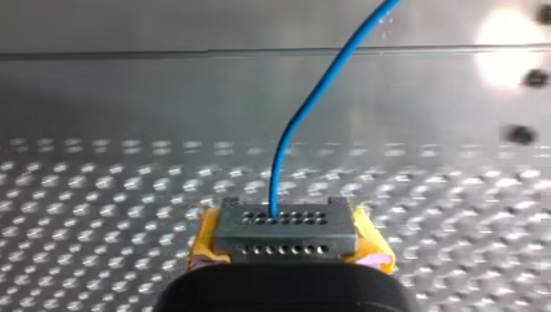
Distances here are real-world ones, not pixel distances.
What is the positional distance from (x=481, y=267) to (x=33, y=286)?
316mm

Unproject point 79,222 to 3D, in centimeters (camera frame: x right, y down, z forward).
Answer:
(-13.7, 3.9, 27.2)

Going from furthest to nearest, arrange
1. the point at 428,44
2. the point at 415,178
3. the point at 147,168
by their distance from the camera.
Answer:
1. the point at 147,168
2. the point at 415,178
3. the point at 428,44

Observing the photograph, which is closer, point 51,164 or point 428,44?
point 428,44

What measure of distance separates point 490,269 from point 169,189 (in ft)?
0.675

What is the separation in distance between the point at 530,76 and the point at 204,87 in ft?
0.571

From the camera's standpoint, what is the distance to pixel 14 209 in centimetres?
27.6

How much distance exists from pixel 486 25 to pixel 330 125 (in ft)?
0.301

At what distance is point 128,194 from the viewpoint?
259mm

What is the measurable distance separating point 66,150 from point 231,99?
0.384ft

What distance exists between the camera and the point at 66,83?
24.1cm

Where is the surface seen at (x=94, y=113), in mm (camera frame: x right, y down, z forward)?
(-114, -33, 244)

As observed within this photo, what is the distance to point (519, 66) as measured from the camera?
0.656 feet

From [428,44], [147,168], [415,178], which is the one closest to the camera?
[428,44]

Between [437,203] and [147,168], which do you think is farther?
[147,168]

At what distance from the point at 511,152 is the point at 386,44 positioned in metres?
0.091

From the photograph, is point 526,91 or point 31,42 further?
point 31,42

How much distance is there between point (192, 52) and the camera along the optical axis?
0.223 metres

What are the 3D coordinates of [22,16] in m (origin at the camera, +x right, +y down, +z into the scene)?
(-0.150, -0.089, 0.231)

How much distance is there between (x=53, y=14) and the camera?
0.747 feet

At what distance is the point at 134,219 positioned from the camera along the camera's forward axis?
26.5 cm

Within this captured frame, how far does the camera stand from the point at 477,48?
20.0 cm

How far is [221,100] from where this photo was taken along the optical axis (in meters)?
0.229
